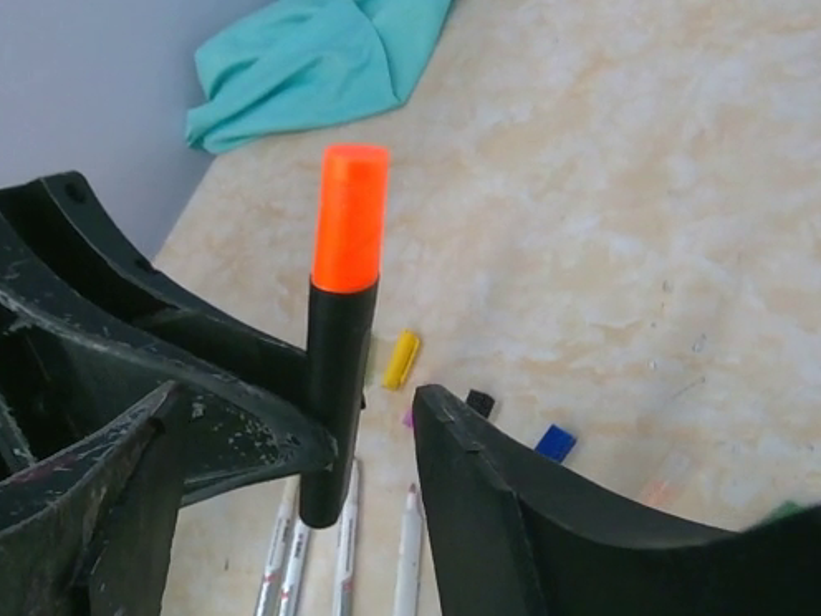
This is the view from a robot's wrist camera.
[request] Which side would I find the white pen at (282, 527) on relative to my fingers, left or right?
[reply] left
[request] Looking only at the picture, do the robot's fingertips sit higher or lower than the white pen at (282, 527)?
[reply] higher
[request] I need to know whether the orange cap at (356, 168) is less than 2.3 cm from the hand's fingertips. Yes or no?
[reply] no
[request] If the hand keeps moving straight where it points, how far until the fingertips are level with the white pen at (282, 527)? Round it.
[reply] about 9 cm
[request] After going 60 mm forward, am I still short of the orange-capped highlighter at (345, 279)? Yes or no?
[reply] no
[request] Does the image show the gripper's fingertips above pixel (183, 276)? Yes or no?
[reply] no
